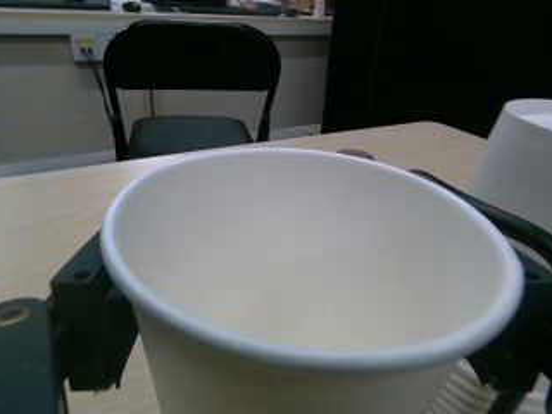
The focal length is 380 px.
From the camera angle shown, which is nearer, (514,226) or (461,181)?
(514,226)

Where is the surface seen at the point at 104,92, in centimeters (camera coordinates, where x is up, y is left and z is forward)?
(41.8, 62.5, 131.5)

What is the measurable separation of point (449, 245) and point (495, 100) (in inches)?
50.32

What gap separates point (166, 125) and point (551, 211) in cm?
123.4

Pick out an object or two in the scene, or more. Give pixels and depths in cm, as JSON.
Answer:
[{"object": "black folding chair", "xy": [188, 85], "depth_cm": 96.0}, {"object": "single white paper cup", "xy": [313, 285], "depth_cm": 10.5}]

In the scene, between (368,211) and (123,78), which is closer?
(368,211)

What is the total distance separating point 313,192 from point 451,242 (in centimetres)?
3.4

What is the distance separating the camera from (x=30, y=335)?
0.181ft

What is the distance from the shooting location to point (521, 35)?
41.98 inches

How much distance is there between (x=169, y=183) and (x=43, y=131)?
147.6cm

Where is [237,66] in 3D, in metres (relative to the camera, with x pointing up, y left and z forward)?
(0.356, 0.100, 0.941)

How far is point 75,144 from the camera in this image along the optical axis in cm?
135.5

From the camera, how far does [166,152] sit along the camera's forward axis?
41.19 inches

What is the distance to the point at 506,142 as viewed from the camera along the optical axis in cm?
12.7

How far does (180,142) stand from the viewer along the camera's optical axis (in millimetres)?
1118

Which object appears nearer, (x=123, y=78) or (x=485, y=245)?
(x=485, y=245)

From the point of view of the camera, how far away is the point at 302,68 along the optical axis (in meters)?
1.710

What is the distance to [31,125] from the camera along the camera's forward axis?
1255mm
